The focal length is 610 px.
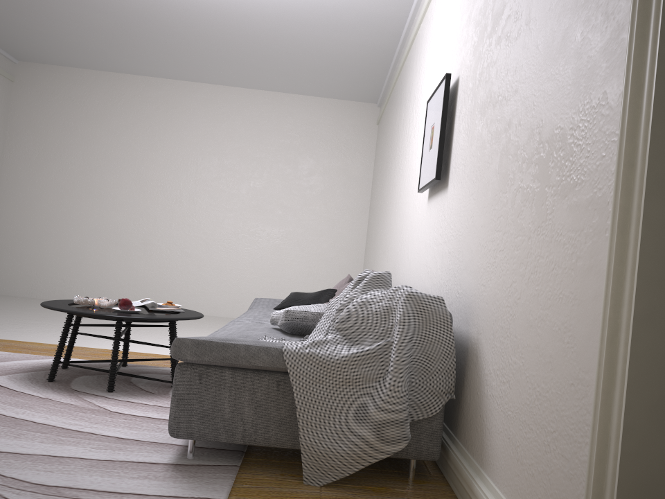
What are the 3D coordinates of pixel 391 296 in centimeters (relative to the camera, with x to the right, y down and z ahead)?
(24, 19, 247)

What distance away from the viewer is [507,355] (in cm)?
196

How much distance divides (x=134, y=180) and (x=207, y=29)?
282 centimetres

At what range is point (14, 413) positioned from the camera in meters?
2.83

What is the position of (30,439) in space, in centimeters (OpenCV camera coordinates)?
(-121, 76, 249)

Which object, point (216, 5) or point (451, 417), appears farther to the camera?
point (216, 5)

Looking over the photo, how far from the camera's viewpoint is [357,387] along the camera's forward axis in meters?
2.34

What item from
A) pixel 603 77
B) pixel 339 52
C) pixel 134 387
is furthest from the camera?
pixel 339 52

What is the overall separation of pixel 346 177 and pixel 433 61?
177 inches

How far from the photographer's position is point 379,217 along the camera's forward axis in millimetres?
6911

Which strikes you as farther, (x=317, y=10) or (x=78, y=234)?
(x=78, y=234)

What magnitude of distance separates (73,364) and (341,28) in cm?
405

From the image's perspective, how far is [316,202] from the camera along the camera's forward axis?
341 inches

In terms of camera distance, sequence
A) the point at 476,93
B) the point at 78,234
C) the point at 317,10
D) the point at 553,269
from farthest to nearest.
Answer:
the point at 78,234
the point at 317,10
the point at 476,93
the point at 553,269

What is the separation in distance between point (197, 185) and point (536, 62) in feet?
23.3

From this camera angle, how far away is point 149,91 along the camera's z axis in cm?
864

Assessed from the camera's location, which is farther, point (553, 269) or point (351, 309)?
point (351, 309)

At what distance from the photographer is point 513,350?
1.91 meters

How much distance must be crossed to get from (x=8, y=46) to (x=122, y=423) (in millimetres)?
6930

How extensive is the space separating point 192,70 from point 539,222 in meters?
7.13

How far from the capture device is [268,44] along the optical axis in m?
6.83

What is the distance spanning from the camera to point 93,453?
2.39 metres

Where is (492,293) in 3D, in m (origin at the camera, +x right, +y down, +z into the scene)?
(0.58, 0.16, 2.20)
